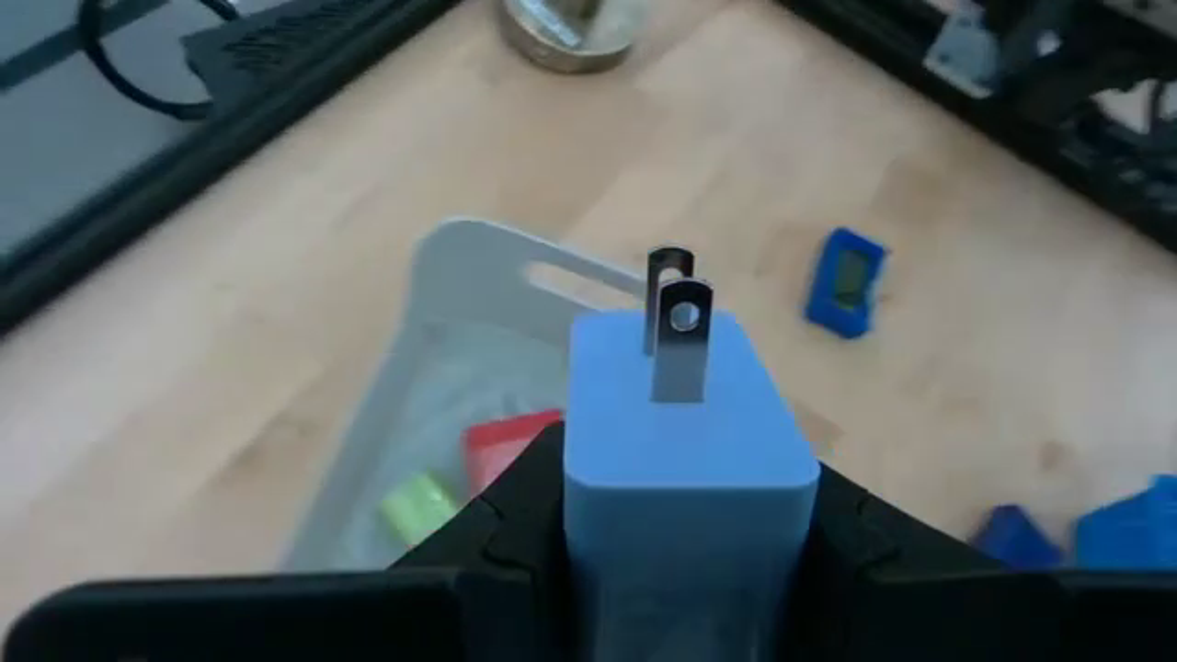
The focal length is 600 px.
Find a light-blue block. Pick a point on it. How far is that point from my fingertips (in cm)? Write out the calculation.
Where the fingertips would meet: pixel (648, 441), depth ≈ 11.0 cm
Light-blue block: pixel (688, 475), depth ≈ 6.4 cm
Forward = object depth - fingertip depth = 6.4 - 11.0 = -4.6 cm
Right of the fingertips ≈ 0.0 cm
Down from the fingertips ≈ -0.4 cm
Distance = sqrt(forward^2 + right^2 + down^2) = sqrt((-4.6)^2 + 0.0^2 + (-0.4)^2) = 4.6 cm
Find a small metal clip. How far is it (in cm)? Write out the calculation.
Location: (685, 295)
Edges: (676, 401), (687, 279)
Size in pixels = sqrt((687 - 676)^2 + (401 - 279)^2) = 122 px
Real size ≈ 1.6 cm
Distance = focal length * real size / size in pixels = 600 * 1.6 / 122 = 7.9 cm
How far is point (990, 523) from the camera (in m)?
0.316
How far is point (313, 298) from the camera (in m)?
0.300
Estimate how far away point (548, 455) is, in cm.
8.9
